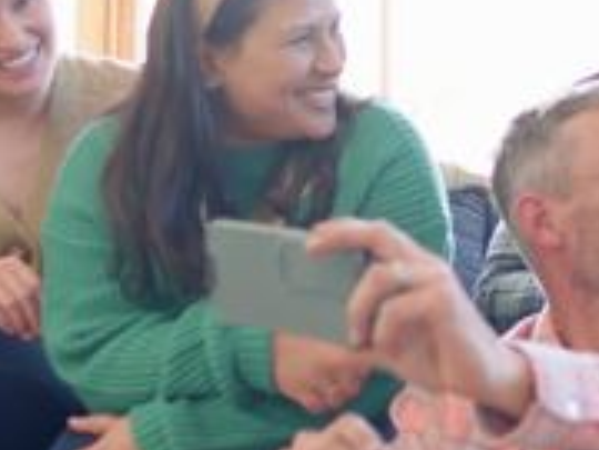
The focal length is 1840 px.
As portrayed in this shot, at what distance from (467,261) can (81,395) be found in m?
0.55

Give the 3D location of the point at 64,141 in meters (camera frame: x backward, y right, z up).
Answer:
(-2.09, -0.26, 0.09)

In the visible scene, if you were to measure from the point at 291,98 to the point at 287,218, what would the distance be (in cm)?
12

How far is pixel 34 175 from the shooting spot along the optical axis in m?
2.07

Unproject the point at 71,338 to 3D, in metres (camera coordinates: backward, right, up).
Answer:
(-1.77, -0.21, -0.11)

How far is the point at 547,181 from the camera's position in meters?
1.55

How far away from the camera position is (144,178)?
1.83 m

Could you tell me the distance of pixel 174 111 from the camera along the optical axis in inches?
73.1

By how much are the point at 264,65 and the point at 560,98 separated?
37cm

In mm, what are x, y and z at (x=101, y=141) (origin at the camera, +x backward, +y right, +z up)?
(-1890, -201, 85)

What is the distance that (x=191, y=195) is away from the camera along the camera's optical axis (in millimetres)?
1825

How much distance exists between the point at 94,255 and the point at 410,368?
2.21 feet

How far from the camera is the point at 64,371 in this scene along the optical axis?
5.83 feet

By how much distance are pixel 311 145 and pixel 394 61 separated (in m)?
1.62

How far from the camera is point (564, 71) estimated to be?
3399mm

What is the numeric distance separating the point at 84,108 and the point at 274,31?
1.17ft

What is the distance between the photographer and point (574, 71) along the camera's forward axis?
3390 mm

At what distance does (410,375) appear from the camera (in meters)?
1.20
